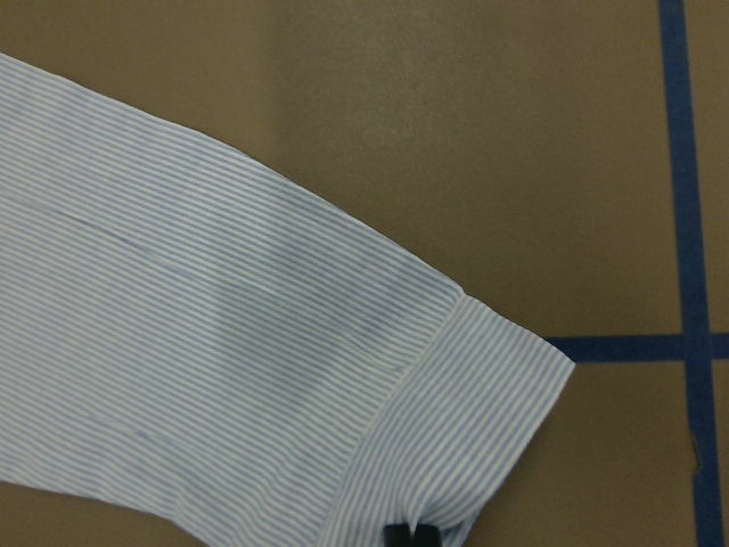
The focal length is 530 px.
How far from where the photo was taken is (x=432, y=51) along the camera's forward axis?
0.682ft

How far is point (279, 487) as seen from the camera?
7.50 inches

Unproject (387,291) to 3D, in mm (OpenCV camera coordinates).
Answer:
(8, 7, 201)

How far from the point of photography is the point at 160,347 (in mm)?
205

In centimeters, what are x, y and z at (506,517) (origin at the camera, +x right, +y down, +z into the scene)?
(5.2, 9.0, 19.3)

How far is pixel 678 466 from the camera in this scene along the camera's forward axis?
0.191 metres

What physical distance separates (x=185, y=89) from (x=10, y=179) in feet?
0.263

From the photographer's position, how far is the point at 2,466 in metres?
0.205

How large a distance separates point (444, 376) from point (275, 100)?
126mm

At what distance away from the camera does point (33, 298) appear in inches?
8.23

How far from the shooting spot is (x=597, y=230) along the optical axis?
0.199m

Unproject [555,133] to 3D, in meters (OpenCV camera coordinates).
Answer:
(0.073, -0.053, 0.203)

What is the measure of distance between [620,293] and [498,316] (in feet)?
0.152

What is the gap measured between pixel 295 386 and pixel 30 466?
4.29 inches

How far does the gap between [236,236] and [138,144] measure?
5.6cm

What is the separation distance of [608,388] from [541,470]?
3.9 centimetres

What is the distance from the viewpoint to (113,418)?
0.668ft

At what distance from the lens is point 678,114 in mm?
201
